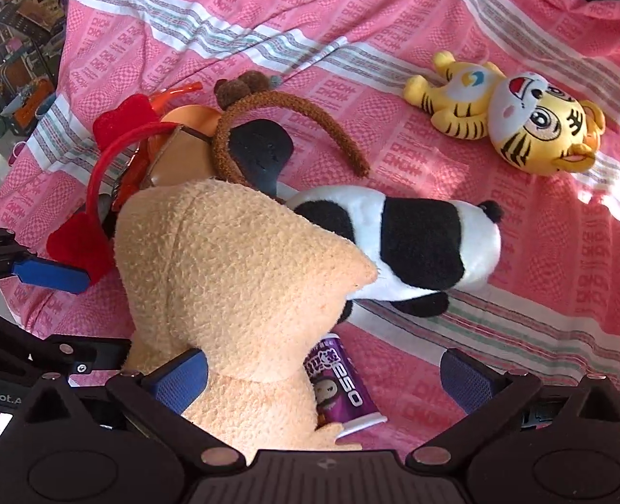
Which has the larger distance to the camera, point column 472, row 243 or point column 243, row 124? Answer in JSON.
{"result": "point column 243, row 124"}
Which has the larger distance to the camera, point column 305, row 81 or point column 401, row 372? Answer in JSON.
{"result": "point column 305, row 81"}
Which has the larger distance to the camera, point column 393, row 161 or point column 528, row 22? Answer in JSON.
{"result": "point column 528, row 22"}
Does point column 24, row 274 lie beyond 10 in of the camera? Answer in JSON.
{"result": false}
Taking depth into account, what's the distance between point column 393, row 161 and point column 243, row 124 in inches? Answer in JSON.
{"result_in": 5.6}
